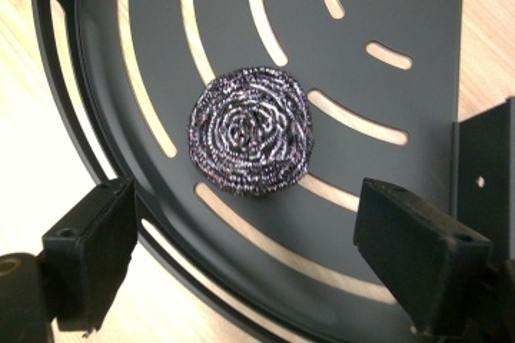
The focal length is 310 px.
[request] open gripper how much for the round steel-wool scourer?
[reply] 2.1 inches.
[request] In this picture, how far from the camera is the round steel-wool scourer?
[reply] 5.3 inches.
